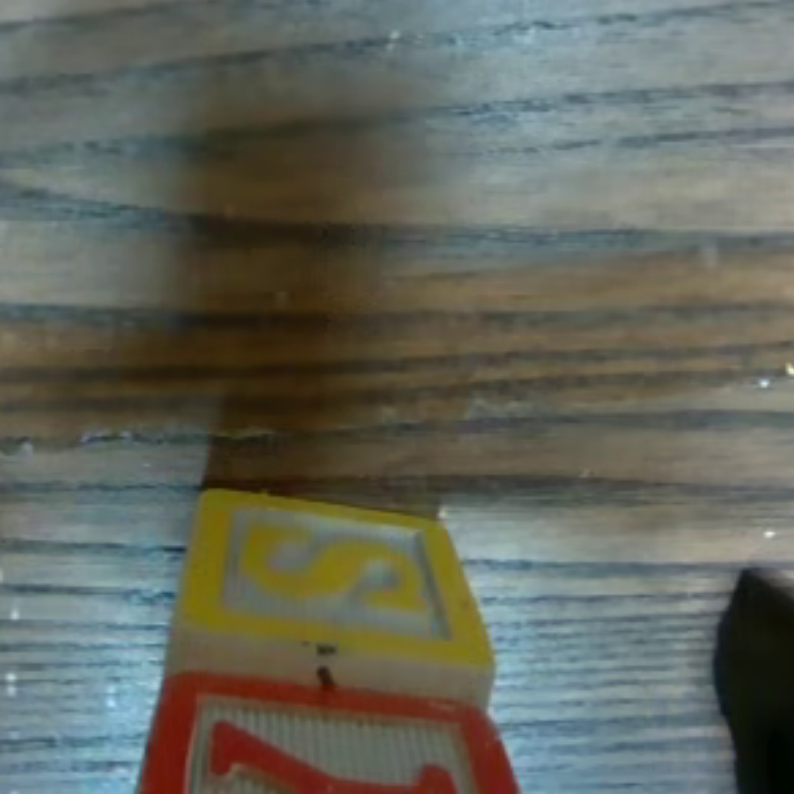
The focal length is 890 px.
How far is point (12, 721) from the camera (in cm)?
11.5
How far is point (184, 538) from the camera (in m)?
0.11
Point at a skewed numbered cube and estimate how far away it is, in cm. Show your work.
Position in the image: (328, 601)
Endpoints: (184, 580), (477, 611)
Size in pixels = sqrt((477 - 184)**2 + (611 - 580)**2) = 295 px
True size ~ 3.0 cm
Distance = focal length * true size / size in pixels = 890 * 3.0 / 295 = 9.1 cm
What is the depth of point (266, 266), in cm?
10.3
